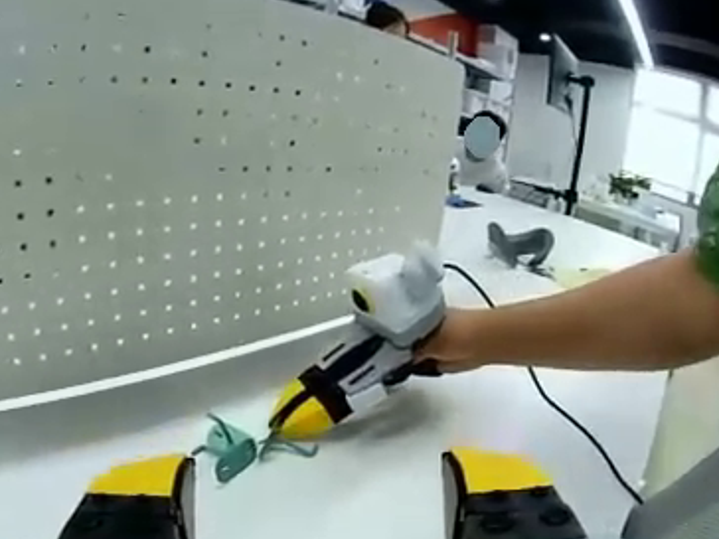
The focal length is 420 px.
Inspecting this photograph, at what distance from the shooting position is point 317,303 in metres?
0.503

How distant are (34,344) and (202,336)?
0.172 metres

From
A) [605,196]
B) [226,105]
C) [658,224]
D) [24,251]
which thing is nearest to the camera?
[24,251]

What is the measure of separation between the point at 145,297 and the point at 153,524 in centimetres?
31.4

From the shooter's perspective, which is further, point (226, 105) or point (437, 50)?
point (437, 50)

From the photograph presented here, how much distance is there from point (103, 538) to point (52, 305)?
302mm

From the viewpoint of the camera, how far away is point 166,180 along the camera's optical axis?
0.320m

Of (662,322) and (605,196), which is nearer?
(662,322)

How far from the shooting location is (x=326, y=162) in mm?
437

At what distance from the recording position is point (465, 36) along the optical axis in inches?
173.12

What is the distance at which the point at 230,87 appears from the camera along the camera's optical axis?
1.085 feet

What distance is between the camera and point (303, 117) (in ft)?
1.294

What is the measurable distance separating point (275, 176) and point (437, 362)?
23.9 cm

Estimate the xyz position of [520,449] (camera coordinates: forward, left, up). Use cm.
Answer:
(35.7, -15.9, -17.2)

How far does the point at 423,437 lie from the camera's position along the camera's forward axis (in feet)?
1.193

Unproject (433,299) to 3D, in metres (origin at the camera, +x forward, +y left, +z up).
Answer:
(0.349, -0.063, -0.025)

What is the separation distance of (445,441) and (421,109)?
1.307ft

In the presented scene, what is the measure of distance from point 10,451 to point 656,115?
6.198m

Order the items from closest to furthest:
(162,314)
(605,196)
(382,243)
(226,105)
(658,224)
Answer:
(226,105) → (162,314) → (382,243) → (658,224) → (605,196)

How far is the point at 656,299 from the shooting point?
0.877 feet

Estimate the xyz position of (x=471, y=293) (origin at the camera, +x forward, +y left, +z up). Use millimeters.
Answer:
(717, -197, -42)

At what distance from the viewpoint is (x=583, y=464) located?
33.7 centimetres

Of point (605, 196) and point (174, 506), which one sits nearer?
point (174, 506)
